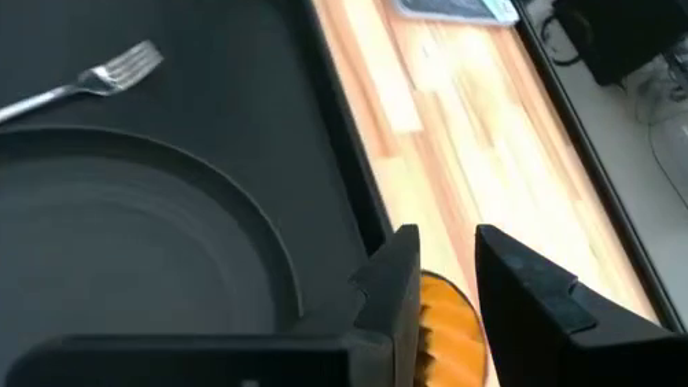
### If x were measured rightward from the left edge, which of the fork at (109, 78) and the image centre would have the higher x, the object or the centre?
the centre

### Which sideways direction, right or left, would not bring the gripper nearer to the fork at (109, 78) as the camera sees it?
right

